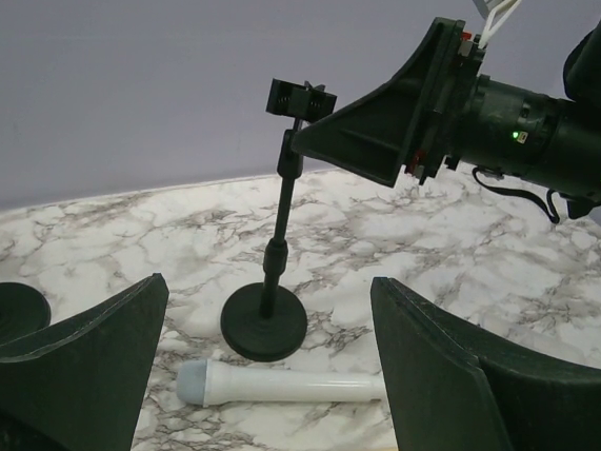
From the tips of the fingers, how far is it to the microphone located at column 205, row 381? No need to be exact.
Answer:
308 mm
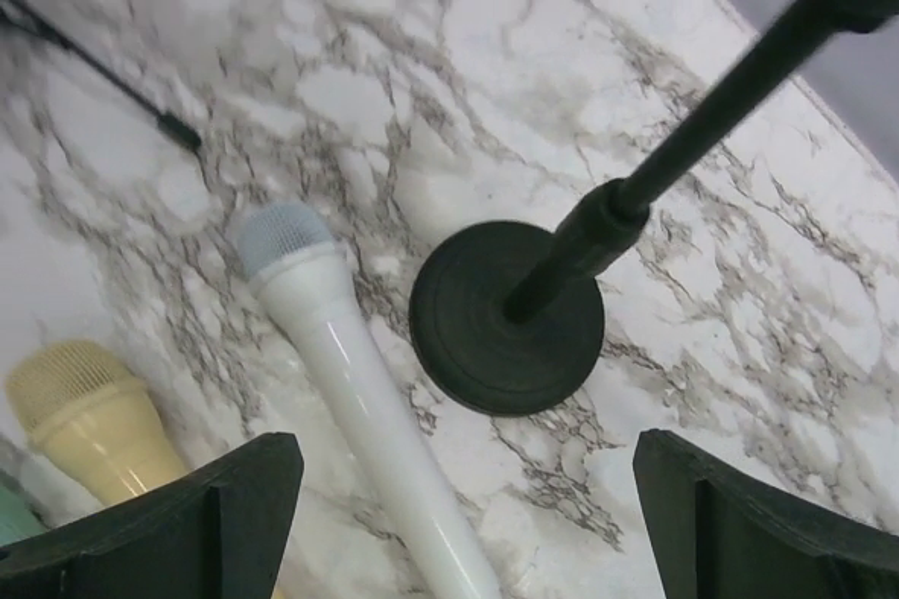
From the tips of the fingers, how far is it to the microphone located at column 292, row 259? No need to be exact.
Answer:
160 mm
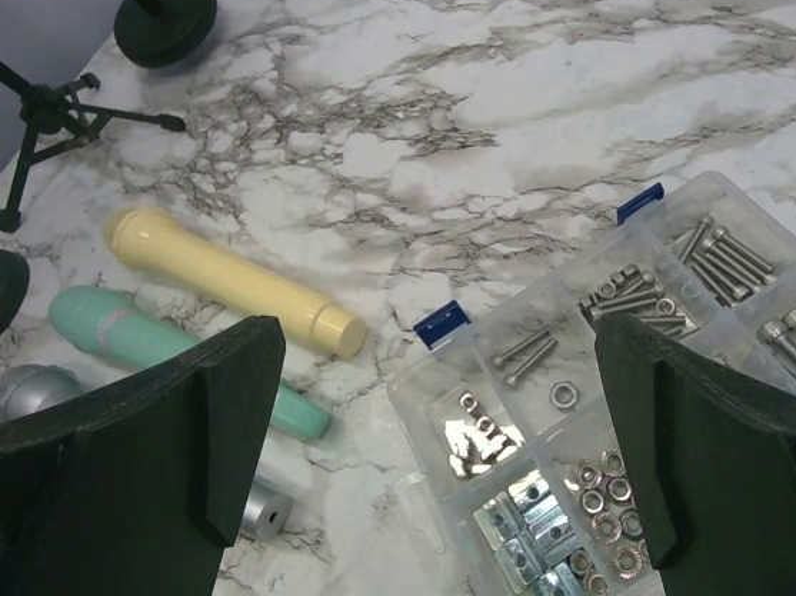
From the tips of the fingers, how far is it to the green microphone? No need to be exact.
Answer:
318 mm
